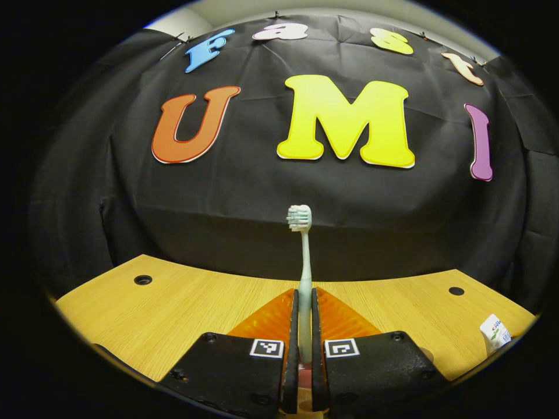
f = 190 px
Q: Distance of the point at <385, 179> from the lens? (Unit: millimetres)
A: 389 mm
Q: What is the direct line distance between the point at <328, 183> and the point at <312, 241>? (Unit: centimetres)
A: 16.1 cm
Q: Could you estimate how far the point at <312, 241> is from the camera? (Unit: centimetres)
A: 43.7 cm
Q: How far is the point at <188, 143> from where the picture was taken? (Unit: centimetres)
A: 46.4 cm
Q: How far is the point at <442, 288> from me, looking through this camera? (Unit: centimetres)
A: 31.0 cm
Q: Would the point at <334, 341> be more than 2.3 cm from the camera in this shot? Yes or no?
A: yes
